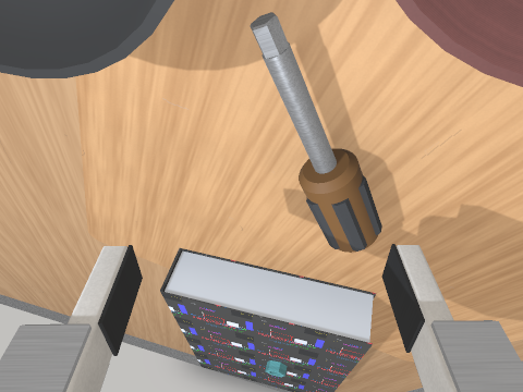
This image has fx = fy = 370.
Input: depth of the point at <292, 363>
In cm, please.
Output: That's 31.8 cm.
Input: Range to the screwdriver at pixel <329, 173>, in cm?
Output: Somewhere near 14.5 cm.
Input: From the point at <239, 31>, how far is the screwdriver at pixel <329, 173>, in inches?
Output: I'd say 2.4 in.
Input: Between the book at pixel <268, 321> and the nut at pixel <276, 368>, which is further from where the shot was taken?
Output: That's the nut.
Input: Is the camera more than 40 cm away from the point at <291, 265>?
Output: No.
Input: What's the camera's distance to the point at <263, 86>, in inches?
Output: Around 5.7 in.
